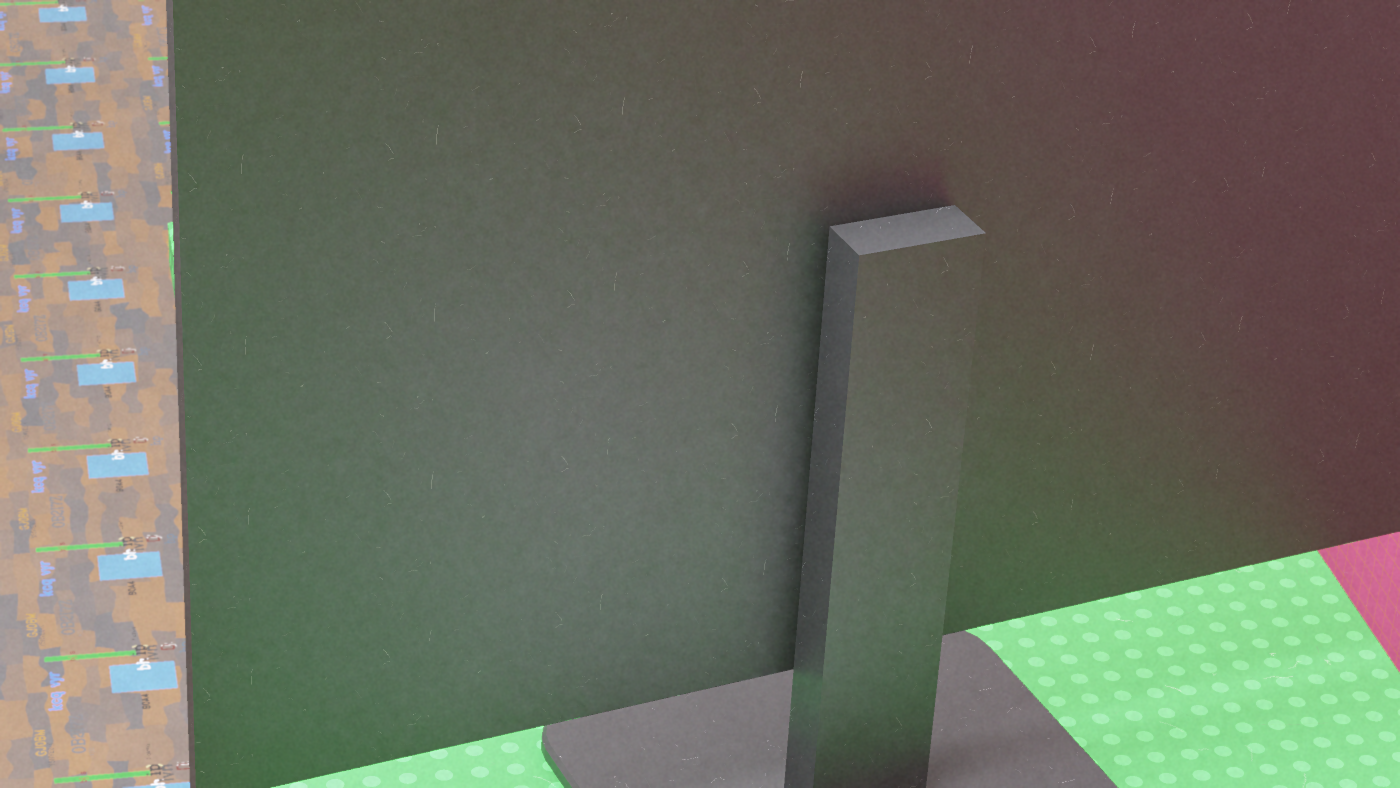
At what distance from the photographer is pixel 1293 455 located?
1.455 meters

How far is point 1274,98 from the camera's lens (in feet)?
4.430

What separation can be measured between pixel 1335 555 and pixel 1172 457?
2.344 ft

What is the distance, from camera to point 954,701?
4.860ft

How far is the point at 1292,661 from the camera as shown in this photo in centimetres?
154.0

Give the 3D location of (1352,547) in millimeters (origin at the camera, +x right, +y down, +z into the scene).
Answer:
(407, 96, 2079)

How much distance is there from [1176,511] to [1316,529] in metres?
0.081

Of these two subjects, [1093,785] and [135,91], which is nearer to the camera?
[1093,785]

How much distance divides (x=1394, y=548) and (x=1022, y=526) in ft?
2.211

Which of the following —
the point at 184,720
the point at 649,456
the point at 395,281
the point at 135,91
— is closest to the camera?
the point at 395,281

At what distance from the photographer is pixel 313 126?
1166 millimetres

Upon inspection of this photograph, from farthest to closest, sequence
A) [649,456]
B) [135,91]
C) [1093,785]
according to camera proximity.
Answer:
[135,91], [1093,785], [649,456]

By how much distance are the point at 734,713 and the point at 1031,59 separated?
34.2 centimetres

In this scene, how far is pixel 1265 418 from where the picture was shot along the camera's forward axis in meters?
1.437

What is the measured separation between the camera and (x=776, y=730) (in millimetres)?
1456

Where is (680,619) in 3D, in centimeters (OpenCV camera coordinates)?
(-0.8, 9.1, 135.0)

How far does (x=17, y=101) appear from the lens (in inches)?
146.05

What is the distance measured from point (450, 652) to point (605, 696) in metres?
0.078

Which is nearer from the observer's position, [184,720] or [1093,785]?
[1093,785]

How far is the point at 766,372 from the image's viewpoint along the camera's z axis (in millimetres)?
1307

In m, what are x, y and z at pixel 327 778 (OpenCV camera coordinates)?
(-0.159, 0.164, 1.425)

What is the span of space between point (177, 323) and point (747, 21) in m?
0.235

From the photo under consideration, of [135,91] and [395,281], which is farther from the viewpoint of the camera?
[135,91]
